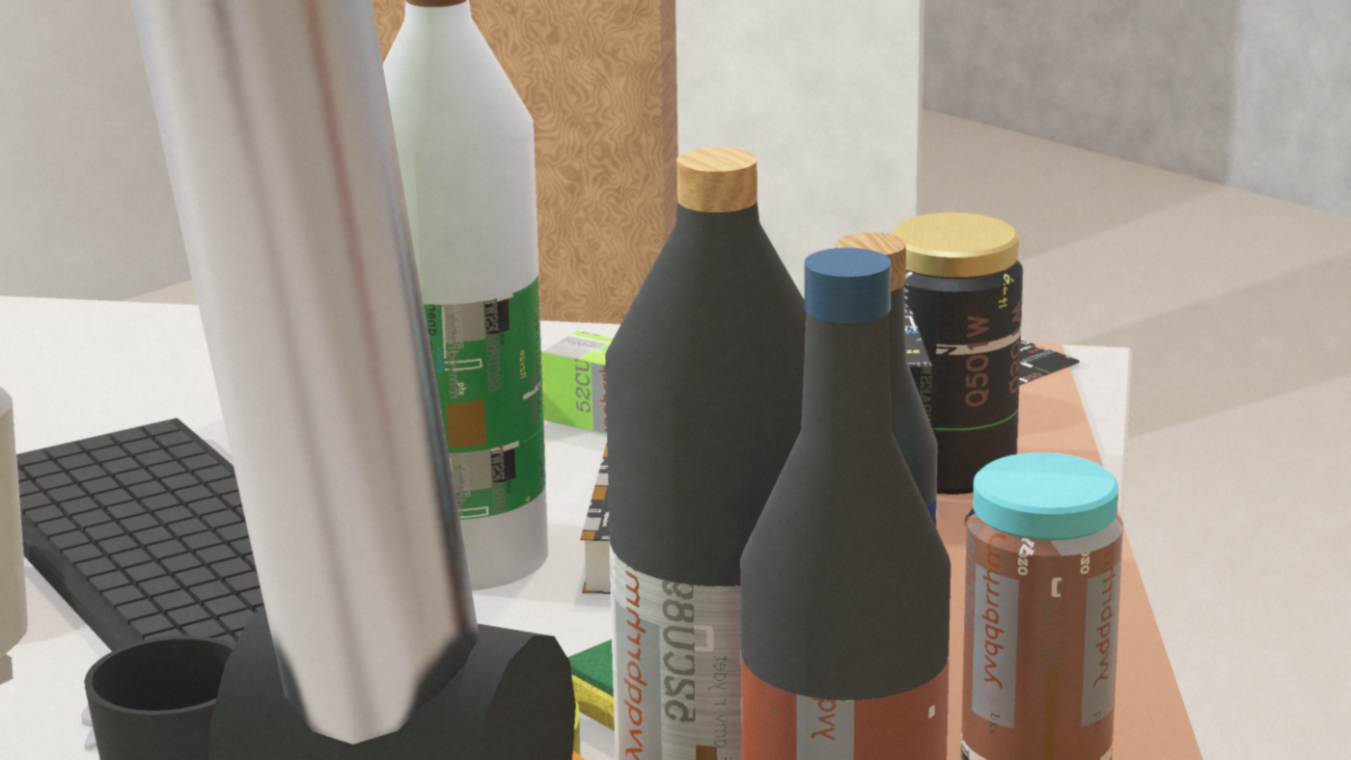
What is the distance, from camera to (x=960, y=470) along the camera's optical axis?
1507mm

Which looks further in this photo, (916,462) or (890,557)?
(916,462)

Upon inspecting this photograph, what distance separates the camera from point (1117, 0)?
4.609m

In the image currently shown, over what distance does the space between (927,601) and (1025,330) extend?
3006mm

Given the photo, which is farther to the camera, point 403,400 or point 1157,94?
point 1157,94

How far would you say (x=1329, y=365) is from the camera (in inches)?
150.80

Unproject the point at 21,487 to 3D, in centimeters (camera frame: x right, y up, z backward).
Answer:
(-35.1, -5.8, -151.1)

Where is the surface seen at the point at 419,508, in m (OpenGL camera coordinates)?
(-0.080, -0.040, -0.876)

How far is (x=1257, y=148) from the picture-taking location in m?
4.489

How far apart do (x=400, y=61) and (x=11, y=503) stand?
785 millimetres

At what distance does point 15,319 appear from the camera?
1797mm

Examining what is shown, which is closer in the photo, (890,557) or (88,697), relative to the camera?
(890,557)

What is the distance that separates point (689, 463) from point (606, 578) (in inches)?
14.49

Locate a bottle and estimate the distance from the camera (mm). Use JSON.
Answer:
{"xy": [845, 555], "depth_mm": 983}

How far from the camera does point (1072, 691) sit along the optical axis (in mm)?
1196

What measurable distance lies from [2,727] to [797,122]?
2.083 meters

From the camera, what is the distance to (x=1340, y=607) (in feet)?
10.359

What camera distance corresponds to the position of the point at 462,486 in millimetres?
1403
